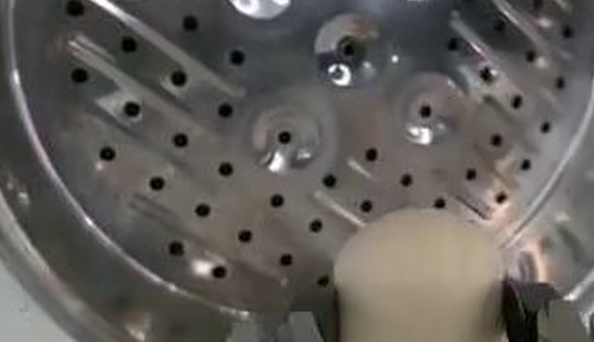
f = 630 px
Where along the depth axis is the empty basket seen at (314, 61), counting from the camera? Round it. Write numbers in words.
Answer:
Twenty-nine centimetres.
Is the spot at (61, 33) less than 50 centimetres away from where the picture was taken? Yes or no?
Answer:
Yes.
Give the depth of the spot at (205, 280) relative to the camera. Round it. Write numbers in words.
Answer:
Thirty-two centimetres.
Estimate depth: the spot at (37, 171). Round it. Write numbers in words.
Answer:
Twenty-eight centimetres.
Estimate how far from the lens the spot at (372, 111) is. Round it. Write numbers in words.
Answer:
Thirty-one centimetres.
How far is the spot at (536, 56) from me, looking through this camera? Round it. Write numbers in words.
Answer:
Thirty-one centimetres.
